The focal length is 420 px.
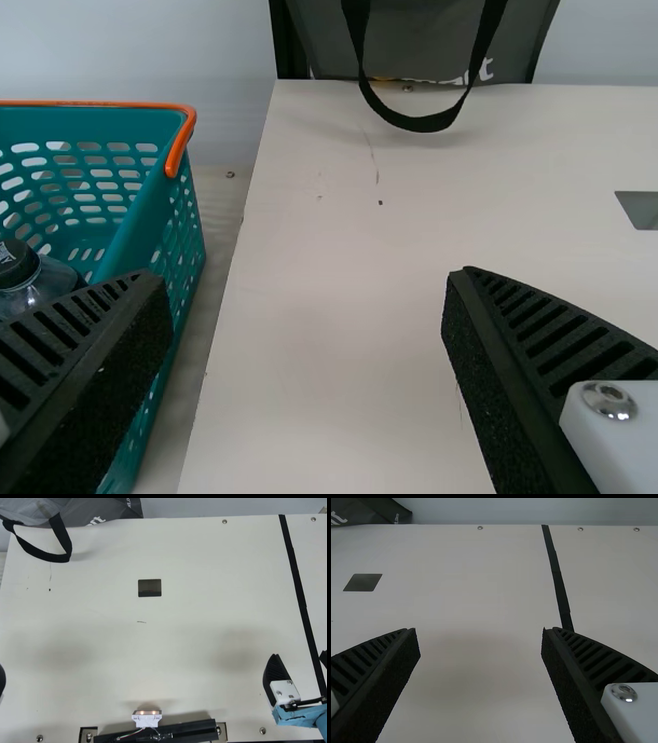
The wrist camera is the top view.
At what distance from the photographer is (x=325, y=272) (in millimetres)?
349

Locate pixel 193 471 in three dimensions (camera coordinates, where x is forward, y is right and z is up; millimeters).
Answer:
(256, -83, -136)

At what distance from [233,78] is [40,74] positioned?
0.337 metres

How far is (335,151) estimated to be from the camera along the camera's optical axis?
0.449 meters

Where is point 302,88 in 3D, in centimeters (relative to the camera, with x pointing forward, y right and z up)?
(52.8, -3.3, 19.9)

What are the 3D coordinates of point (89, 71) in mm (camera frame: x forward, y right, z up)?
(722, -412, 302)

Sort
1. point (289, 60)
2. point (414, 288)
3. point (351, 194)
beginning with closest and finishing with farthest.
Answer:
point (414, 288)
point (351, 194)
point (289, 60)

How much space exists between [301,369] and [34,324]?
223 millimetres

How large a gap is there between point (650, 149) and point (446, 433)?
39.6cm

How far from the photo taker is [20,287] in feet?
1.101

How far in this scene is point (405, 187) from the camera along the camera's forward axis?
41.1 centimetres

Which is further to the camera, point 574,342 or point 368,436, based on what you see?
point 368,436

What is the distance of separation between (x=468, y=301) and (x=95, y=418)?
8.4 centimetres

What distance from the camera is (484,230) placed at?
14.75 inches

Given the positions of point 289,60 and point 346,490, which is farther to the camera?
point 289,60

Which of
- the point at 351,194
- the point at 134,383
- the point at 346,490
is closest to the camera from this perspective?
the point at 134,383

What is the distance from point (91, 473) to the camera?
8.0 cm

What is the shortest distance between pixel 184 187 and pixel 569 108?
0.450 m

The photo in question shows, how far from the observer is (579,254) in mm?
356

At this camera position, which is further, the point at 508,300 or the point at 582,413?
the point at 508,300

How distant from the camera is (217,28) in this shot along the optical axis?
660 millimetres

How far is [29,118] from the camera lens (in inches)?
17.47

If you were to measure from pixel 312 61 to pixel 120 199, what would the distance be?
0.293m
